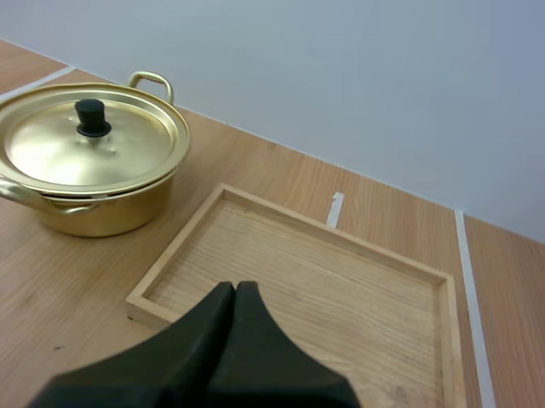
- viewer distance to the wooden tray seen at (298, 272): 315 mm
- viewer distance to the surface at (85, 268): 280 mm
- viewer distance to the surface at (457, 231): 424 mm
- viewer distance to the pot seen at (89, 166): 265 mm
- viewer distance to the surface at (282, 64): 409 mm
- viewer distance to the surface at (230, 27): 401 mm
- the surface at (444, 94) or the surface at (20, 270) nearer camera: The surface at (20, 270)
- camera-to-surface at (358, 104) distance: 410 mm
